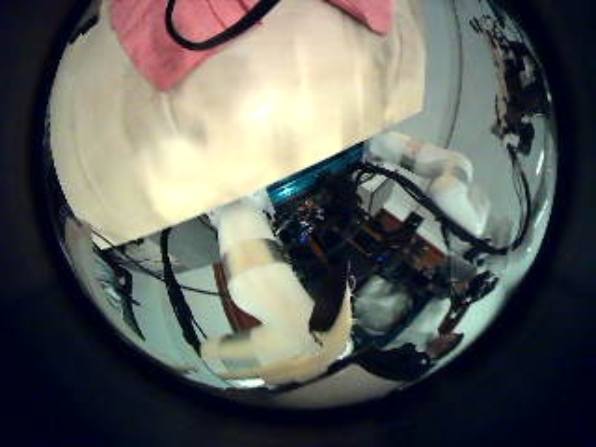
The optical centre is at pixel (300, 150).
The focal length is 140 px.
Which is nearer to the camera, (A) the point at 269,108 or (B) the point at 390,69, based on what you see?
(A) the point at 269,108

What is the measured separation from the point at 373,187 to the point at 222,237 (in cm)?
114.3

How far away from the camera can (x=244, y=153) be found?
201 millimetres

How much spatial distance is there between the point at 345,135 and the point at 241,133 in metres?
0.211

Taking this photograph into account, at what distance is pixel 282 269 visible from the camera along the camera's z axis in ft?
0.479

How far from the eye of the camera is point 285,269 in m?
0.151

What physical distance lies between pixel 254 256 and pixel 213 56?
0.829 feet

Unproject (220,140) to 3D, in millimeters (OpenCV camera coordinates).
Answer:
(-108, -14, 176)

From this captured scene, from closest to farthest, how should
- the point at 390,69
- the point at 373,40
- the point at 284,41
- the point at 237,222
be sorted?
the point at 284,41
the point at 237,222
the point at 373,40
the point at 390,69

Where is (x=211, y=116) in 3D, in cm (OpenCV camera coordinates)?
(-11.2, -4.4, 15.8)

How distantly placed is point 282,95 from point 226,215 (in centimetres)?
21.6

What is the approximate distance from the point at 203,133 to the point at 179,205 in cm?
13.0

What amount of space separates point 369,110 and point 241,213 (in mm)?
347

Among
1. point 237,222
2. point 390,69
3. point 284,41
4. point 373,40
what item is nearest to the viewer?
point 284,41

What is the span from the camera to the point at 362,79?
0.854 ft

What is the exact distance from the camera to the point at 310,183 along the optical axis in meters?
0.376

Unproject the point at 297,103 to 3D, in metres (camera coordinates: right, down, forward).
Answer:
(-0.005, -0.074, 0.212)

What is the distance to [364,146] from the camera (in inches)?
16.85

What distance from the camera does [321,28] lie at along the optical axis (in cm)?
17.6

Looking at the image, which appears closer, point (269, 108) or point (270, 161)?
point (269, 108)

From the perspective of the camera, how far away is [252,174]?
0.221 meters

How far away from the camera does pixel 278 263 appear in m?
0.152

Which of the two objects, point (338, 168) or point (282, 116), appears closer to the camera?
point (282, 116)
